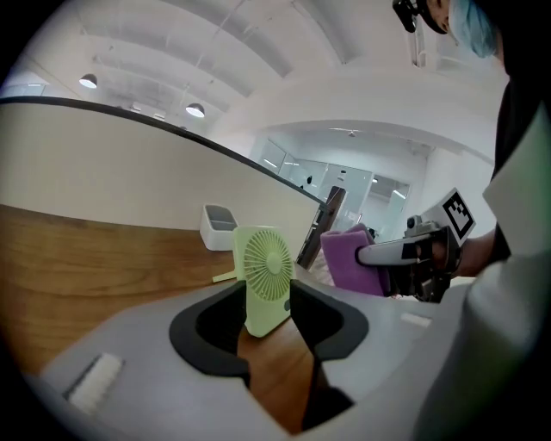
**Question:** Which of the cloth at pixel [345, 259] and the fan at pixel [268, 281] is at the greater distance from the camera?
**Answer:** The fan.

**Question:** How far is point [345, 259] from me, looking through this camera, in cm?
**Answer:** 14.8 centimetres.

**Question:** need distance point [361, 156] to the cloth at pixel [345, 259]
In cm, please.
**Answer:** 375.4 centimetres.

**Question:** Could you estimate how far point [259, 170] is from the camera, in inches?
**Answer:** 18.3 inches.

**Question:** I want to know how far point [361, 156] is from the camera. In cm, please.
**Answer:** 275.2 centimetres.

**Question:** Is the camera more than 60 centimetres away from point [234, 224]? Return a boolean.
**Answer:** False

